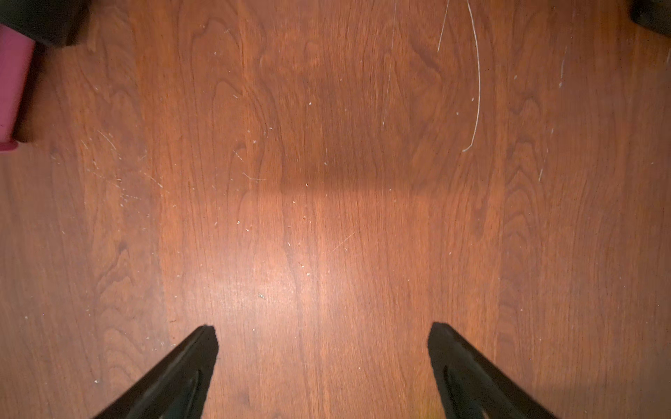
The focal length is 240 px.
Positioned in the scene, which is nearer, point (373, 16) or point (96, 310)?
point (373, 16)

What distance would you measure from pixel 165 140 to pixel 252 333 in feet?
0.569

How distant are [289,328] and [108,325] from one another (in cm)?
16.1

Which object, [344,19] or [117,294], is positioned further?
[117,294]

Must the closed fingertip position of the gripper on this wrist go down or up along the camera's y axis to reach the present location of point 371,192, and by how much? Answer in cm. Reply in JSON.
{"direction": "up", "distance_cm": 6.2}

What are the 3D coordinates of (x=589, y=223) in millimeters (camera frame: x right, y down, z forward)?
(235, 14, 209)

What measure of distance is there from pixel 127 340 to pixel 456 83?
355 mm

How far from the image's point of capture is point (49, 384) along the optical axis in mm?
214

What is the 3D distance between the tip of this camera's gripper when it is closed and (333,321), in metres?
0.128

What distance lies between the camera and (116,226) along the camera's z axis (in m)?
0.202

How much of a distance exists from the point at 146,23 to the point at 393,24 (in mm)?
196

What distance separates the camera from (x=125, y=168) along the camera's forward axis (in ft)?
0.646

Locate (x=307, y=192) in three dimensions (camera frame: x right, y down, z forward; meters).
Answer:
(-0.016, -0.011, 0.202)

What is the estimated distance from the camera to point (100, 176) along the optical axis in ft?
0.647

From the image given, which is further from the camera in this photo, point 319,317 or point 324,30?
point 319,317

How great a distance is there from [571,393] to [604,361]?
0.042m

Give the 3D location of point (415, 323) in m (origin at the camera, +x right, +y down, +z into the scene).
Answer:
(0.083, 0.100, 0.216)

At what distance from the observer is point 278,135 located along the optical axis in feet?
0.645

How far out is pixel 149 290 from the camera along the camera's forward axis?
0.208 meters

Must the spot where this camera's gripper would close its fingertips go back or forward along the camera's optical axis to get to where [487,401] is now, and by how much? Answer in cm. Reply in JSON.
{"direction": "back", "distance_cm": 2.8}

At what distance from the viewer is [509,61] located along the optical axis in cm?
19.4

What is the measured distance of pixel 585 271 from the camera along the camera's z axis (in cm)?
21.4

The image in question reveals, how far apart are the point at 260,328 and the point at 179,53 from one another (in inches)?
8.91

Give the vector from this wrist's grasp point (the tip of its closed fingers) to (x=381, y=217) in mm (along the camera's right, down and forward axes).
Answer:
(48, -42, 110)

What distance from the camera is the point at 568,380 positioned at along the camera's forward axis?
8.88 inches
